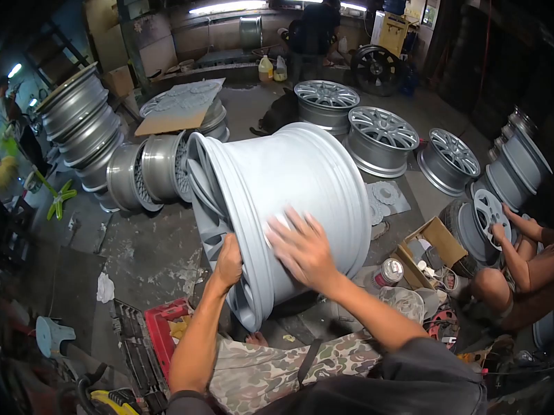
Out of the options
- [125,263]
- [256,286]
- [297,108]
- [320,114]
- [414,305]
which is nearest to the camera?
[256,286]

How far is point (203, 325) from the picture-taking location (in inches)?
12.54

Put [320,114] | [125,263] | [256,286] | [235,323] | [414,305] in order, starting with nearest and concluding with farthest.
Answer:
[256,286] < [414,305] < [235,323] < [125,263] < [320,114]

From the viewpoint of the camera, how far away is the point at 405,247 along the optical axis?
0.794 metres

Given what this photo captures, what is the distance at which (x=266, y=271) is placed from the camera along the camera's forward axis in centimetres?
35.3

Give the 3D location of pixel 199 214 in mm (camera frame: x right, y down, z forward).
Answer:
(-284, 23, 743)

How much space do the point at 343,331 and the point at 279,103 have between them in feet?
5.421

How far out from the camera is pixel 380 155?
1.187 meters

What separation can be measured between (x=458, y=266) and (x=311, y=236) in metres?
1.018

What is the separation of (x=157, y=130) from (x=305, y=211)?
87.8cm

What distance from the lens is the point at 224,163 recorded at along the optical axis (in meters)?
0.364

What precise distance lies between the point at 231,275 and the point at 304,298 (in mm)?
537

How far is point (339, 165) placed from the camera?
45.8 cm

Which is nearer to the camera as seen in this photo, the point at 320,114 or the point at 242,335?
the point at 242,335

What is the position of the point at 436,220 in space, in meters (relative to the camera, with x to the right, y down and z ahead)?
(0.810, 0.057, 0.859)

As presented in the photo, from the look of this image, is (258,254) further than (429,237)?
No

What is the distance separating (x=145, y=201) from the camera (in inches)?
38.44

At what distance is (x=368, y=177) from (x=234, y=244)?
3.545ft

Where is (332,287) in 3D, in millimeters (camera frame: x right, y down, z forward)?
(100, 145, 357)

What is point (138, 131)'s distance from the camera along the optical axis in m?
0.884

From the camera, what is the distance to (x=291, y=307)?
30.17 inches

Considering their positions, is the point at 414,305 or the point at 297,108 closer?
the point at 414,305

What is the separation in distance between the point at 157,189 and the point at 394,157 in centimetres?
142.1
